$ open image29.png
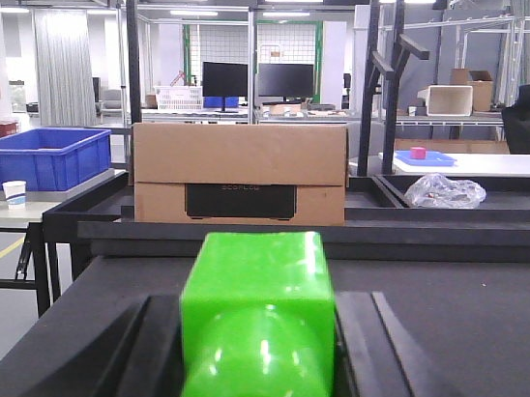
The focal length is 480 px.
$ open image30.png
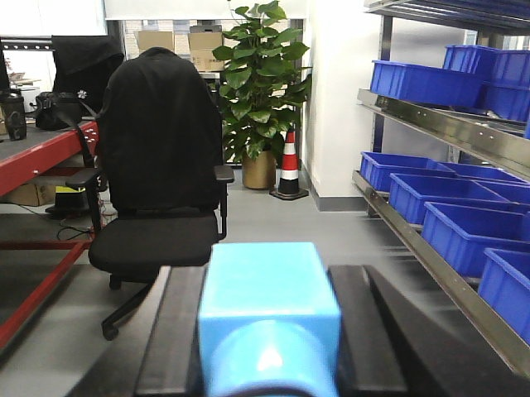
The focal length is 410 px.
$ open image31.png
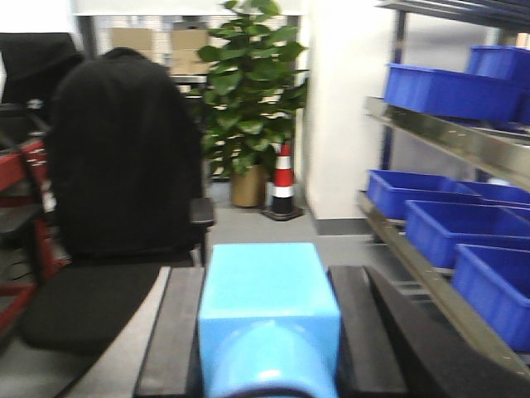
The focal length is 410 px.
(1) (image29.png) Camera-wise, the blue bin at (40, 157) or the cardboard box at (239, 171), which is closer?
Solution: The cardboard box.
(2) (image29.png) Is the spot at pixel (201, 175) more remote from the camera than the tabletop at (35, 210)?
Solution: Nope.
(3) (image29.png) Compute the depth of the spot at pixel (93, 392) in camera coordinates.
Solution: 2.9 inches.
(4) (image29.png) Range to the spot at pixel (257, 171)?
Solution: 39.4 inches.
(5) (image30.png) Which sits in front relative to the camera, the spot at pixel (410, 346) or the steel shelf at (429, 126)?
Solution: The spot at pixel (410, 346).
